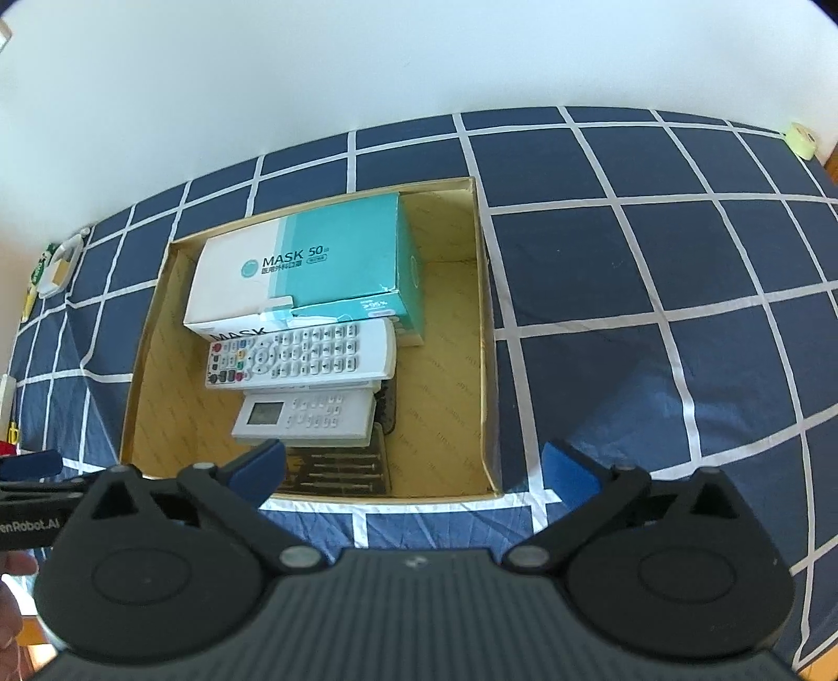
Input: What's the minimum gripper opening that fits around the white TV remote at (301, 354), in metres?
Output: About 0.050 m, judging by the image.
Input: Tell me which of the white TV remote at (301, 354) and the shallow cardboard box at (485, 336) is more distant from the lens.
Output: Probably the white TV remote.
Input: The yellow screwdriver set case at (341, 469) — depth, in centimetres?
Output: I'd say 32.2 cm.
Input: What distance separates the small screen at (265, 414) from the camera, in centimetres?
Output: Estimated at 30.5 cm.
